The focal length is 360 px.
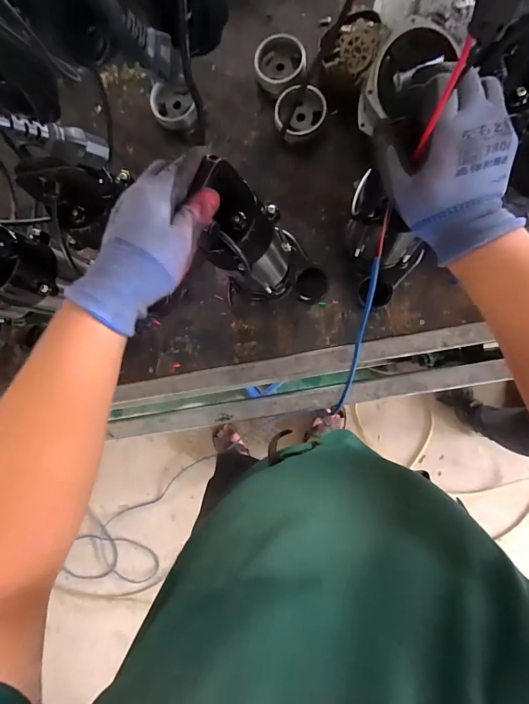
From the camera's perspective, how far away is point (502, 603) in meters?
0.239

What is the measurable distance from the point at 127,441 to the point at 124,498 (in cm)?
23.6

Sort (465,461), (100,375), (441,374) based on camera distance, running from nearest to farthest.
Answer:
(100,375) → (441,374) → (465,461)

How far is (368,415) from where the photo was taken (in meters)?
1.377

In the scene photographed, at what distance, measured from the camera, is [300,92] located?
2.060ft

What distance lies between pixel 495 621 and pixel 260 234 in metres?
0.397

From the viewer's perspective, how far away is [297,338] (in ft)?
2.090

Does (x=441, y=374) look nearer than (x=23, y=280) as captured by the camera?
No

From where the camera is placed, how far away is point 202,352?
2.143ft

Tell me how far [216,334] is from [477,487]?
3.879 ft

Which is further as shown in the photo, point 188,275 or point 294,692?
point 188,275

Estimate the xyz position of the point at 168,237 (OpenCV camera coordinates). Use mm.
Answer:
(-81, -96, 302)

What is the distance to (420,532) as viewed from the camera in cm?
28.9

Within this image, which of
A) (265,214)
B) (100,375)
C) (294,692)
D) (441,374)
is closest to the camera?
(294,692)

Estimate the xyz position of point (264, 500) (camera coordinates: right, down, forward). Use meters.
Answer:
(0.000, 0.140, 0.338)

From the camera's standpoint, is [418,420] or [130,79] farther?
[418,420]

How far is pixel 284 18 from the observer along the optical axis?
0.686m

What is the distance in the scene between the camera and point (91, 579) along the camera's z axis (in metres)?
1.390

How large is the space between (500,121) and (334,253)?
36.9 cm

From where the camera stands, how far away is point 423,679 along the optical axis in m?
0.184

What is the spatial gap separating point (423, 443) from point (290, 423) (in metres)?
0.501

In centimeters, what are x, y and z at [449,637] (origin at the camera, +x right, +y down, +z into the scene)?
(10.6, 16.3, 20.6)

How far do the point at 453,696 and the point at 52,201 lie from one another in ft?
1.703
